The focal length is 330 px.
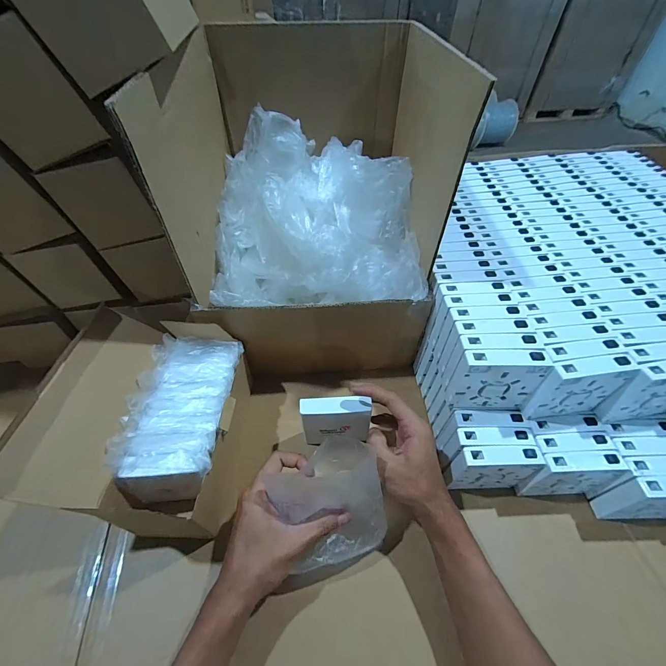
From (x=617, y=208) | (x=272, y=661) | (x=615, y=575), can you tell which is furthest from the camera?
(x=617, y=208)

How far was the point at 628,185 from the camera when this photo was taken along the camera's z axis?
1.894 feet

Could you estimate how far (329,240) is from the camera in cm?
45.5

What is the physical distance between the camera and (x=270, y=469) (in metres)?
0.342

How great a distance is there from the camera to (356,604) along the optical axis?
33.6 centimetres

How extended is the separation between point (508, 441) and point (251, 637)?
0.331m

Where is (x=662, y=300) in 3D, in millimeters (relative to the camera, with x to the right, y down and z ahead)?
(399, -39, 397)

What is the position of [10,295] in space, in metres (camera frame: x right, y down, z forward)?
(-0.494, -0.057, 0.502)

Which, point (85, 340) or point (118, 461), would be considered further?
point (85, 340)

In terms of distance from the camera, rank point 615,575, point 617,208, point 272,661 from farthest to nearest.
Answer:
point 617,208 → point 615,575 → point 272,661

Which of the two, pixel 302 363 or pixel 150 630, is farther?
pixel 302 363

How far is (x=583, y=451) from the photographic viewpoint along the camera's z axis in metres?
0.362

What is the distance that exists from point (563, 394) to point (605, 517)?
170mm

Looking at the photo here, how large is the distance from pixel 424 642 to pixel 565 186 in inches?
27.22

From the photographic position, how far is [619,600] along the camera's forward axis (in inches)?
13.75

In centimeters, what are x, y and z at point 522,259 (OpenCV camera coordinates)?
(25.8, -10.0, 44.5)

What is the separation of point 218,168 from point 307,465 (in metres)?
0.428

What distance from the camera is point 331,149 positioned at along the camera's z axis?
474 millimetres

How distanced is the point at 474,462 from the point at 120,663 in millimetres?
395

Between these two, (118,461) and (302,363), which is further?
(302,363)

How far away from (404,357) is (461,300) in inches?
5.58

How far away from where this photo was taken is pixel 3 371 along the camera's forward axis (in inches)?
19.30

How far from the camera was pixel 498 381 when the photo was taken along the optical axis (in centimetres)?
35.1
